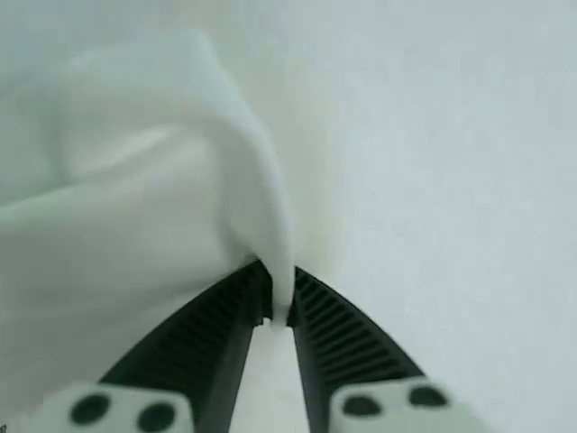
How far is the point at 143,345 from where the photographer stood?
93mm

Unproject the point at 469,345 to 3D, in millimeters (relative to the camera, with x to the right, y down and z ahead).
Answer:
(53, 40, 127)

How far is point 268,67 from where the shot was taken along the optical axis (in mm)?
112

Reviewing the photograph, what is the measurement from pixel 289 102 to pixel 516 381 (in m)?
0.112

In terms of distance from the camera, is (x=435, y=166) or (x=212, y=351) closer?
(x=212, y=351)

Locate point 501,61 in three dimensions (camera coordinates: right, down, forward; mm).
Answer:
(54, -41, 108)

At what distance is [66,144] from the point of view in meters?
0.115

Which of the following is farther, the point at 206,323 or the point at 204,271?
the point at 204,271

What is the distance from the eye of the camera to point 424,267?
121 millimetres

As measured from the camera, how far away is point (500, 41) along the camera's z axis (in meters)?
0.106

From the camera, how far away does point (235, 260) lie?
0.132 m

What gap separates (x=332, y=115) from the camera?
0.372ft

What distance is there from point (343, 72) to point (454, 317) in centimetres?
8.0

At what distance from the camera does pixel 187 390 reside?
0.082 meters

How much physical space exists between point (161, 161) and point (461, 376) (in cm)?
11.3

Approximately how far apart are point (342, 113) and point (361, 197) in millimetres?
24

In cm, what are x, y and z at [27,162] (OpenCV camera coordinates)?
(-7.7, -1.5, 11.6)

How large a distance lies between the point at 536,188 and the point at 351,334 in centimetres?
6.8

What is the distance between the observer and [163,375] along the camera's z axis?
0.085 metres

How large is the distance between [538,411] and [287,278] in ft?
0.305

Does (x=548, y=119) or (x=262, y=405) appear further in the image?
(x=262, y=405)
